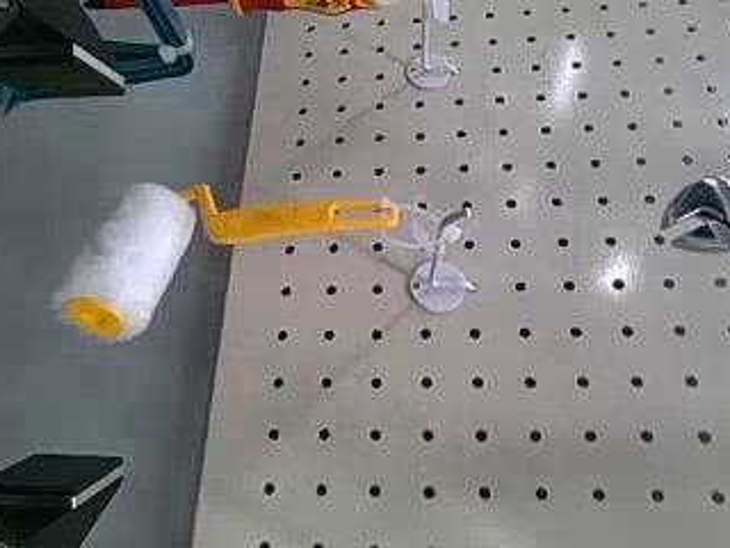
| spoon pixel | No spoon in view. |
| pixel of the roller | 131,259 |
